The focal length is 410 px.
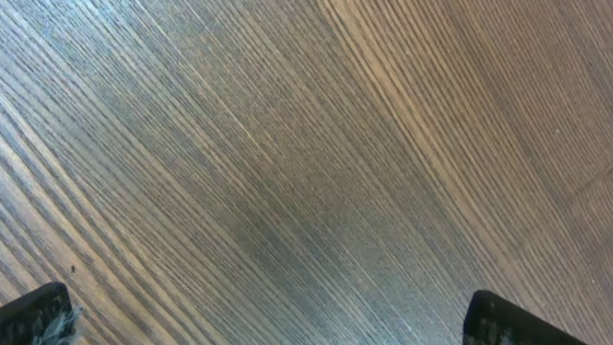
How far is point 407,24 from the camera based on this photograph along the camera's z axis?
18.5 cm

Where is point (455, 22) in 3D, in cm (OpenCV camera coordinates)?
(6.8, -6.9, 19.2)

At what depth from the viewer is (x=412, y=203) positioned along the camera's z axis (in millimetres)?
198

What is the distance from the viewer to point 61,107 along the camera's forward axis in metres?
0.15

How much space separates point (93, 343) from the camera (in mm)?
165

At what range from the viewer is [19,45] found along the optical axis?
0.14m

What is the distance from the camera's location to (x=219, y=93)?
0.17 metres

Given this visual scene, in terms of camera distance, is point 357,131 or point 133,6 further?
point 357,131

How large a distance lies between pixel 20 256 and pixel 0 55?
3.04 inches

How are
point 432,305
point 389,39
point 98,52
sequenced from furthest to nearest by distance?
point 432,305 → point 389,39 → point 98,52

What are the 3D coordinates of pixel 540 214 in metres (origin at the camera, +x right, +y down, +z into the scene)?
(0.120, 0.022, 0.220)

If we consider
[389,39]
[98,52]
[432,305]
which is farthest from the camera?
[432,305]

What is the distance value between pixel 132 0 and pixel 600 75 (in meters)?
0.23

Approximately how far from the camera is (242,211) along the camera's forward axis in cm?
17.5

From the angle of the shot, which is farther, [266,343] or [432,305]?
[432,305]

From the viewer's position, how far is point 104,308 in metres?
0.16

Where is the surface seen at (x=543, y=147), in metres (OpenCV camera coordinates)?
(0.119, -0.013, 0.215)

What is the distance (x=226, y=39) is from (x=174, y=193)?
0.07m

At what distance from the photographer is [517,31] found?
201 millimetres

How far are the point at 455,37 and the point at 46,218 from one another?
19.2 cm

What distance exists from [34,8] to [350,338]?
0.633 ft

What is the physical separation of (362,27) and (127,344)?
0.17 m

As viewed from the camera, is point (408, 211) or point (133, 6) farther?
point (408, 211)
